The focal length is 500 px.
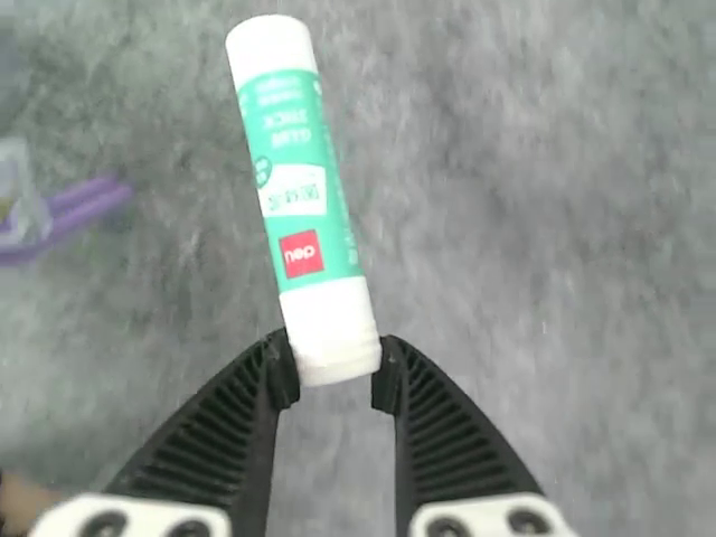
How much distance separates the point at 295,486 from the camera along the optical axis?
23.3 cm

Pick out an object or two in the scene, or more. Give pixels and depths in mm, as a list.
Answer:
- glue stick (295,201): 123 mm

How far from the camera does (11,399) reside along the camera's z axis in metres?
0.227

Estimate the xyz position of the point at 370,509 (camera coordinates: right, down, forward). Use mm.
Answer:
(1, 111, 235)

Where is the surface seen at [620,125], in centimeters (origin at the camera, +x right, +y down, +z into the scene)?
(10.0, -5.7, 20.2)

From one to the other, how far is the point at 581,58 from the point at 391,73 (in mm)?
74

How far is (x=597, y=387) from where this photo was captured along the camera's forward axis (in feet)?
0.729

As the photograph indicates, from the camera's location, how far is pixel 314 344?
4.69 inches

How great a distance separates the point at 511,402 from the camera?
0.224m

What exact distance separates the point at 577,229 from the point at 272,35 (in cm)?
14.5

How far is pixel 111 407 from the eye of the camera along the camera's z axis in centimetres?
22.7

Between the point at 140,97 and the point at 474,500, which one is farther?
the point at 140,97

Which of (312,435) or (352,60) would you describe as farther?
(312,435)

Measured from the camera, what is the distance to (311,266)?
0.121 m

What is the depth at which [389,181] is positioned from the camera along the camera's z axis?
20.7 centimetres

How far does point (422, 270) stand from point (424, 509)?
14.2 centimetres

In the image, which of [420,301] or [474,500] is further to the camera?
[420,301]

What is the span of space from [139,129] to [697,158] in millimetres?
226
